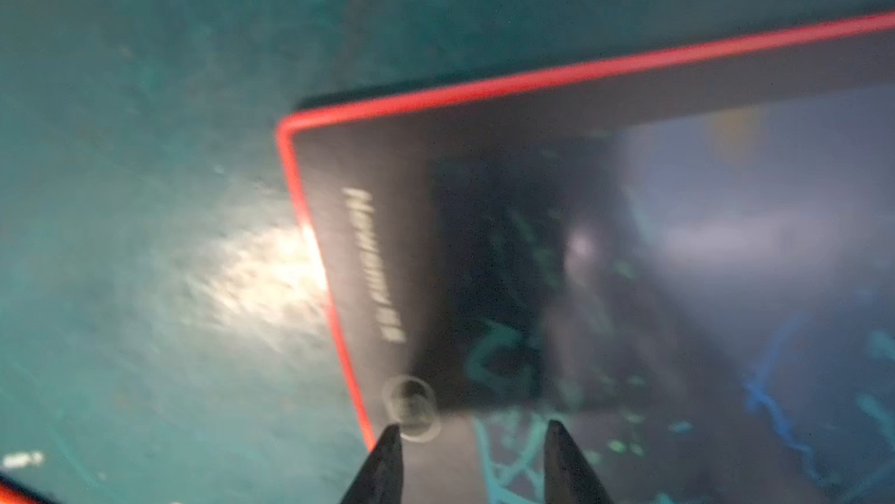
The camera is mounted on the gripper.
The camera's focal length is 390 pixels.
The distance between the lens and the thin red stylus is 114 millimetres.
In the pointing direction, the distance still to close between the jaws and the tablet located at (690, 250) is 20 millimetres.
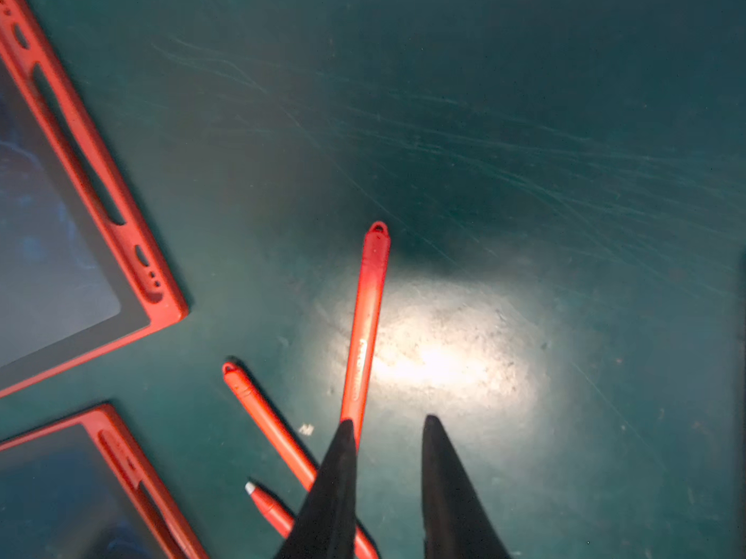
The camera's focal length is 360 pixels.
The distance between the lens and the red stylus located at (375, 243) is 126 millimetres.
In the pointing direction, the distance still to close between the jaws and the tablet located at (21, 278) is 64 millimetres.
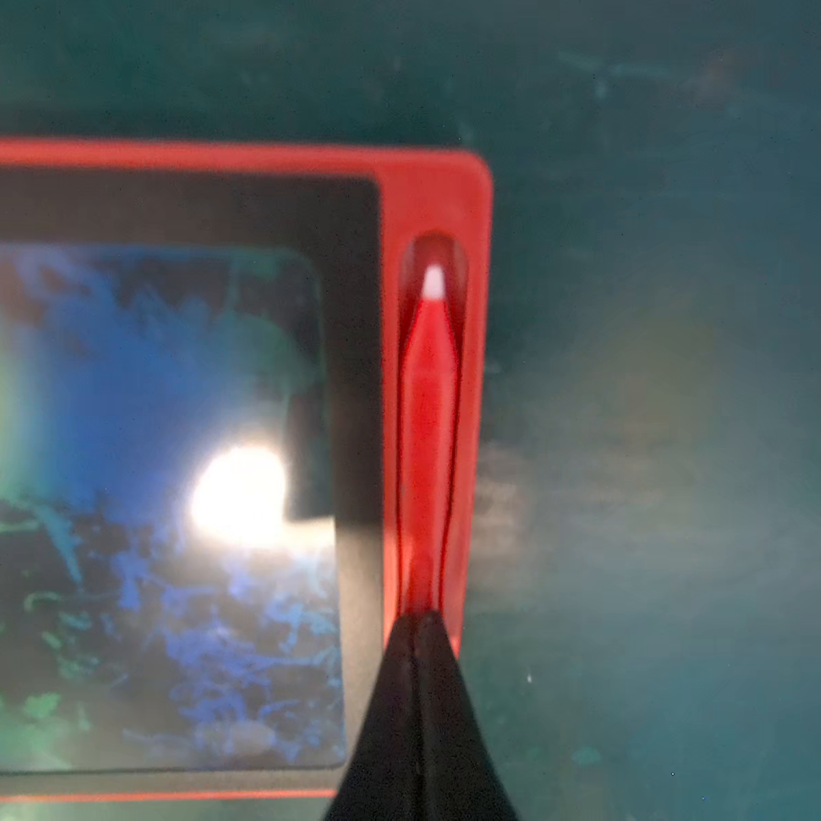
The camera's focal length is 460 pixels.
The distance between the lens and the red stylus is 74 millimetres.
